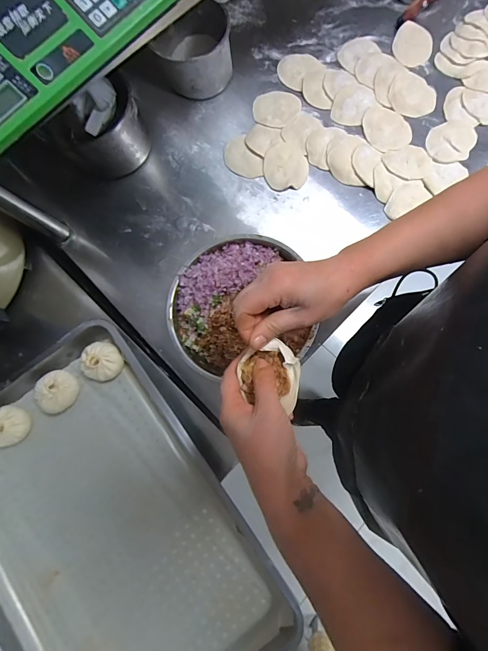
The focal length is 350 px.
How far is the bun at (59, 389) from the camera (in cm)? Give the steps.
Edge pixels: (34, 390), (79, 390)
True size ≈ 7.9 cm
Size in pixels = 79 − 34 = 45 px
Depth = focal length × true size / size in pixels = 350 × 7.9 / 45 = 61.4 cm
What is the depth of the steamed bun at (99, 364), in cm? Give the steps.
Edge pixels: (79, 361), (124, 361)
True size ≈ 7.8 cm
Size in pixels = 124 − 79 = 45 px
Depth = focal length × true size / size in pixels = 350 × 7.8 / 45 = 60.7 cm
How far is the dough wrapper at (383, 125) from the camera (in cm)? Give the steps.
Edge pixels: (362, 129), (411, 129)
True size ≈ 10.1 cm
Size in pixels = 411 − 362 = 49 px
Depth = focal length × true size / size in pixels = 350 × 10.1 / 49 = 72.1 cm
